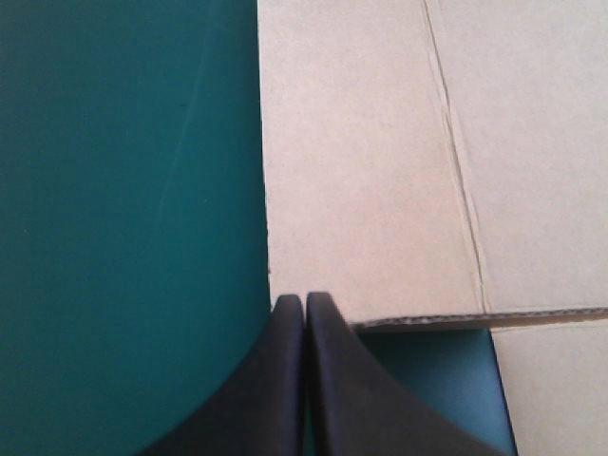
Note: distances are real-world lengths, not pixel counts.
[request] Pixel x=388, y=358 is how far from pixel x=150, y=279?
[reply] Estimated: 13.0 centimetres.
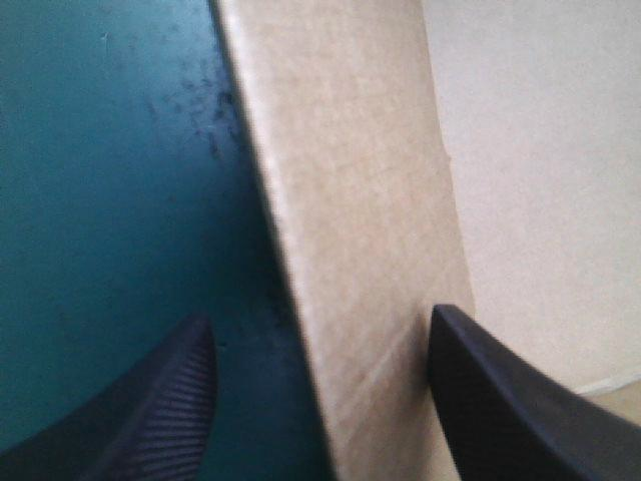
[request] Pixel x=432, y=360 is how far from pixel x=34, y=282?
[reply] Estimated: 14.4 centimetres.
